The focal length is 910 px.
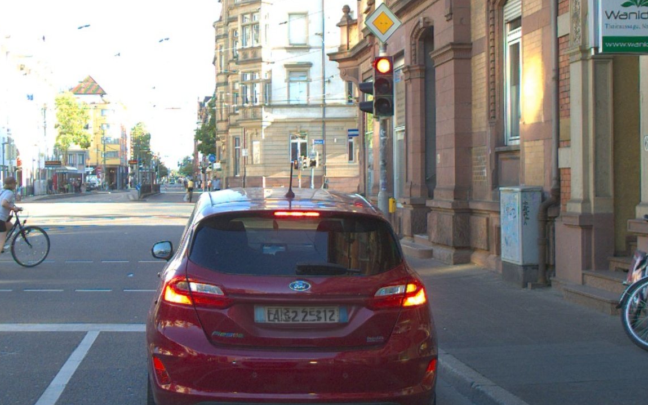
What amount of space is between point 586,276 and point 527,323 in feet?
6.74

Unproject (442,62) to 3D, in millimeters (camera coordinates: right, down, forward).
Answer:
(2063, -2333, 16087)

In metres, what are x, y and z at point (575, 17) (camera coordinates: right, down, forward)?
(3.05, -2.16, 11.34)

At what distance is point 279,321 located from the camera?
15.9ft

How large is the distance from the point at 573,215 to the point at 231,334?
24.1 feet

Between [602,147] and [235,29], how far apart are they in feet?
199

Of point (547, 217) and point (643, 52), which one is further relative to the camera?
point (547, 217)

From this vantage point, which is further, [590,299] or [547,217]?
[547,217]

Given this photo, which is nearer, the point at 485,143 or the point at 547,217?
the point at 547,217

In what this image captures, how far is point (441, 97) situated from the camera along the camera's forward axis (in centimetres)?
1624

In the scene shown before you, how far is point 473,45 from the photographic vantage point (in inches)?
606

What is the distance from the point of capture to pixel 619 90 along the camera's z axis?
11153 mm

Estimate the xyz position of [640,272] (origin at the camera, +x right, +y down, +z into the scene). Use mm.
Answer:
(2984, 627, 8898)

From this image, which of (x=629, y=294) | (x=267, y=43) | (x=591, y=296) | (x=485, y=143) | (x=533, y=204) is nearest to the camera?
(x=629, y=294)

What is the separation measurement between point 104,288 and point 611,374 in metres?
7.87

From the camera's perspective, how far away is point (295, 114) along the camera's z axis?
63.4 meters

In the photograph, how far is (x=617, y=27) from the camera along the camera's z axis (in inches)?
335

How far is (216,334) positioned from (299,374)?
1.59 feet

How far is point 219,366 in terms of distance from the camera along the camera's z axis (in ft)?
15.6

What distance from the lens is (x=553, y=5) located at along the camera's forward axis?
1213 cm

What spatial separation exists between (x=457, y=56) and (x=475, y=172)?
189 cm

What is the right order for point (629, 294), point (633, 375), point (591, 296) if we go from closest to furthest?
point (633, 375), point (629, 294), point (591, 296)

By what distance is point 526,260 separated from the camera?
1225cm
